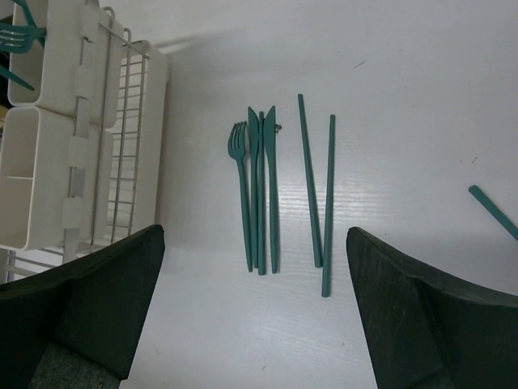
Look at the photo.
(1) To get my fingers lined up with the utensil at (270, 134), which way and how far do I move sideways? No need to be exact.
Solution: Right by 10 mm
(2) Ignoring left-right and up-down, how far ahead of the fingers along the gripper's axis is the utensil at (270, 134)? No need to be exact.
Solution: Approx. 204 mm
(3) how far left or right do the fingers have to go to be in line with the fork at (236, 139)
No need to be exact.
Solution: Left by 31 mm
(4) how much further does the gripper need to advance to be level with the fork at (236, 139)
No need to be exact.
Solution: Approx. 210 mm
